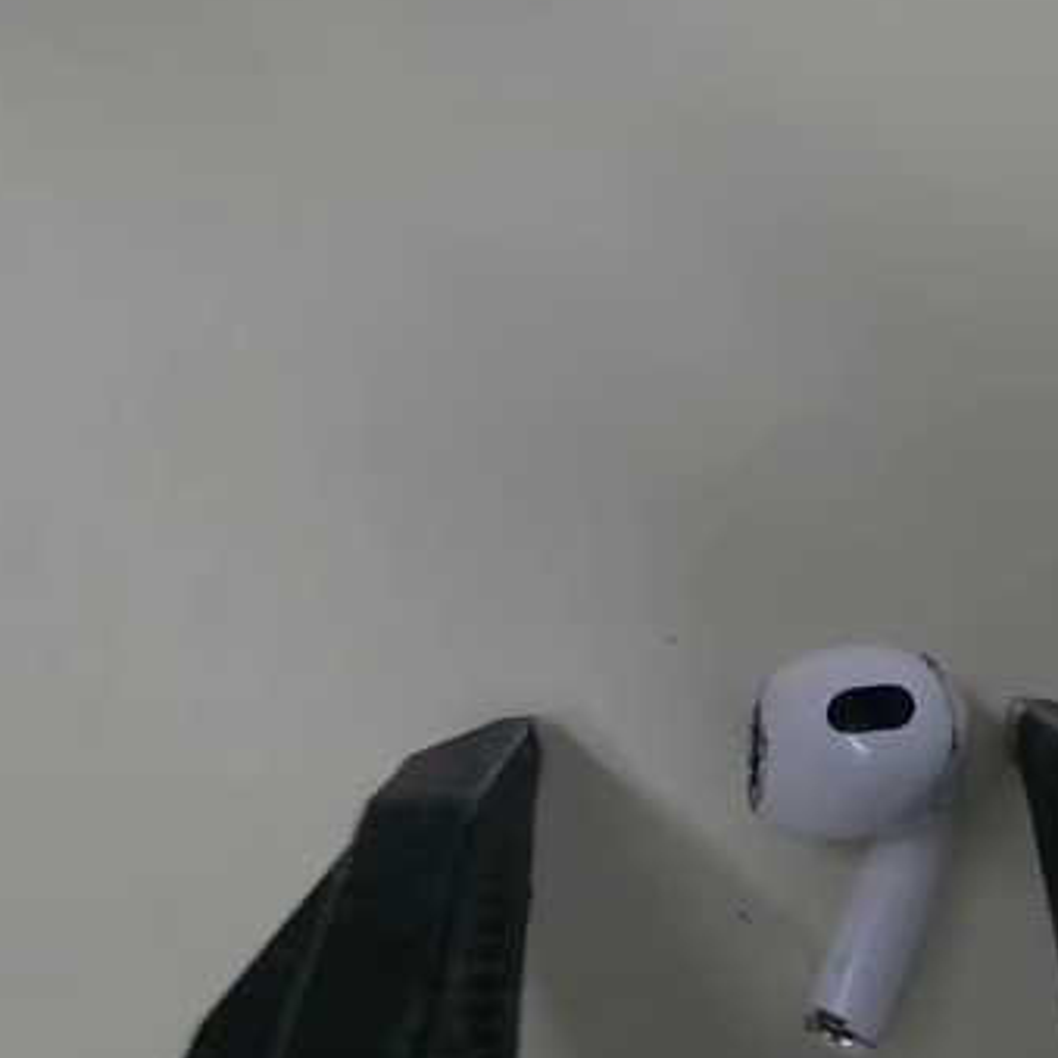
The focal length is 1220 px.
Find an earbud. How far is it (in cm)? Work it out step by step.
Position in the image: (859, 725)
Opposite edges: (858, 647), (858, 1047)
Size in pixels = 1047 - 647 = 400 px
True size ≈ 3.1 cm
Distance from the camera = focal length * true size / size in pixels = 1220 * 3.1 / 400 = 9.5 cm
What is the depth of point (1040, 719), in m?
0.10
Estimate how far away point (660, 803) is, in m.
0.10
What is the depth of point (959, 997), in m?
0.10
